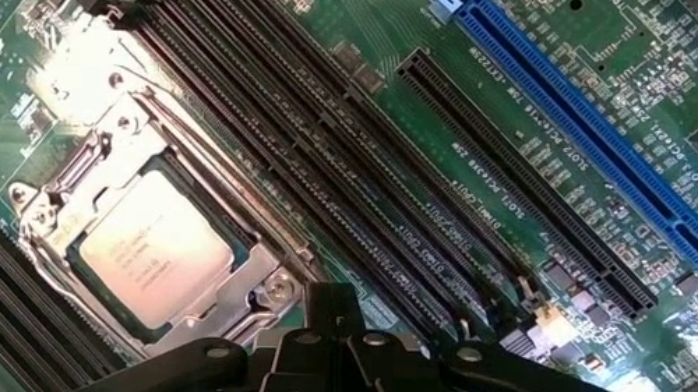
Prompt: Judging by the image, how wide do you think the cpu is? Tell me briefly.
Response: The physical width of the cpu comes out to 38 millimeters.

